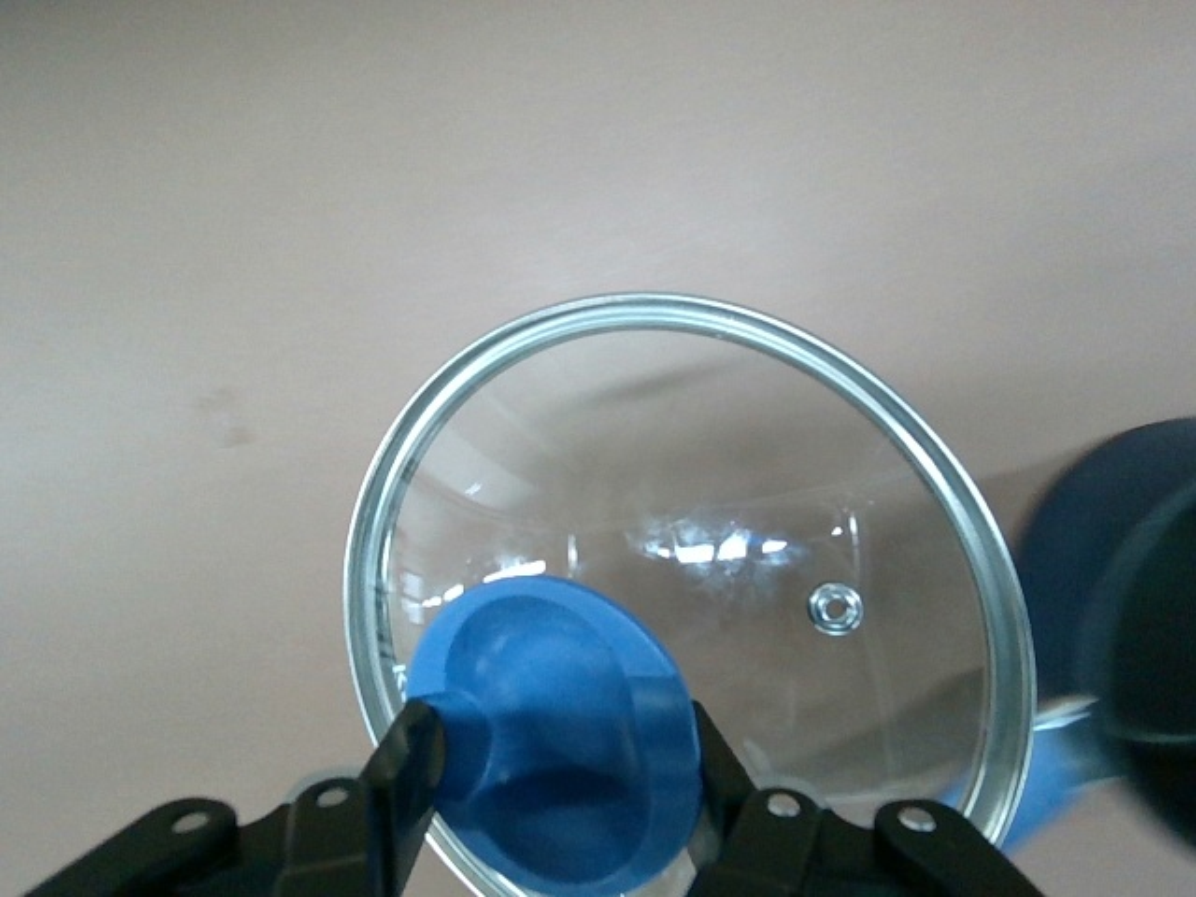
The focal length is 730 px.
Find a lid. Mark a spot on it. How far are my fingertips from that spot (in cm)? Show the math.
Where the fingertips would meet: pixel (558, 730), depth ≈ 16.4 cm
Lid: pixel (683, 456), depth ≈ 34.6 cm
Forward = object depth − fingertip depth = 34.6 − 16.4 = 18.2 cm
Right of the fingertips ≈ 4.8 cm
Down from the fingertips ≈ -6.2 cm
Total distance = √(forward² + right² + down²) = √(18.2² + 4.8² + (-6.2)²) = 19.8 cm
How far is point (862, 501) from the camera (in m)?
0.329
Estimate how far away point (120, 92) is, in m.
0.339
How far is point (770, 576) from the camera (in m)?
0.344
